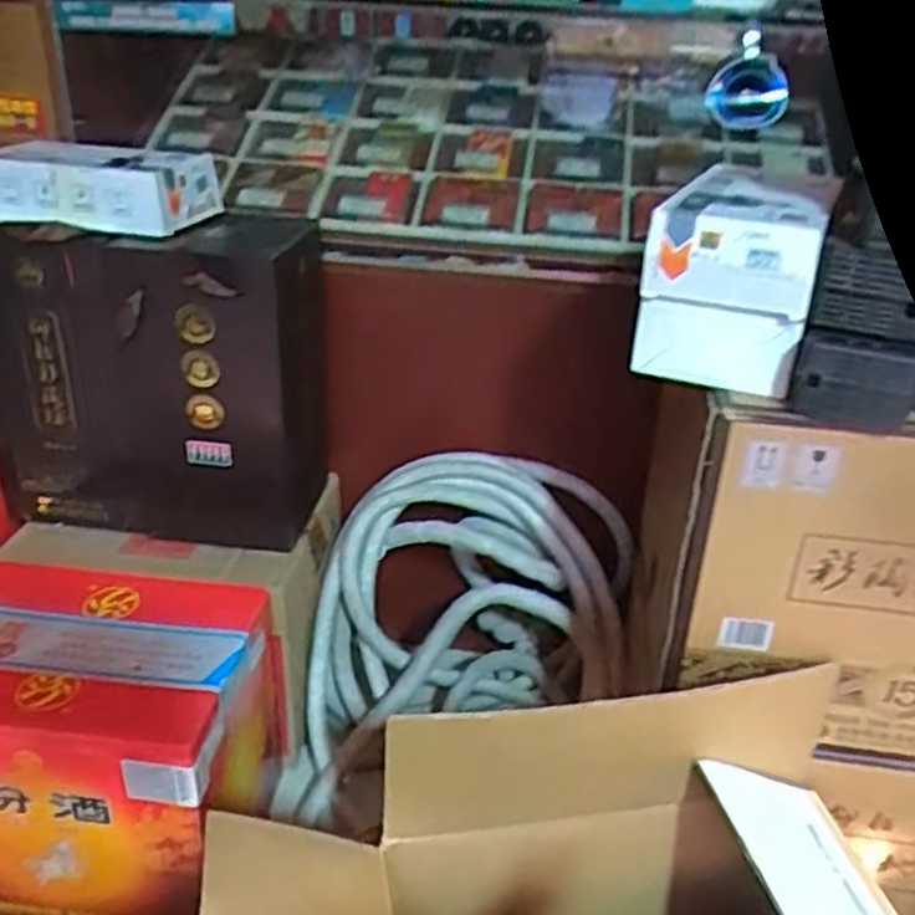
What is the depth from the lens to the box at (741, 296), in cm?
72.3
